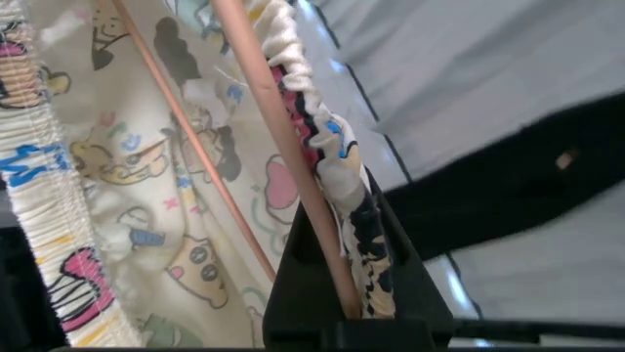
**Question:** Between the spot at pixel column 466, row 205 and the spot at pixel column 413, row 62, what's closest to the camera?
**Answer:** the spot at pixel column 466, row 205

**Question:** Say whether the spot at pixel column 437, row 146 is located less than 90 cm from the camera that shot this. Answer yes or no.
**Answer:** no

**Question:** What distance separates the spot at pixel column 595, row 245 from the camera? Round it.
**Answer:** 101 cm

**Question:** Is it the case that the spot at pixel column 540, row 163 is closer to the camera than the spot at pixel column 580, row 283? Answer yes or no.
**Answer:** yes

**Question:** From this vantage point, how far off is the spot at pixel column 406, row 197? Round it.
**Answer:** 54 cm

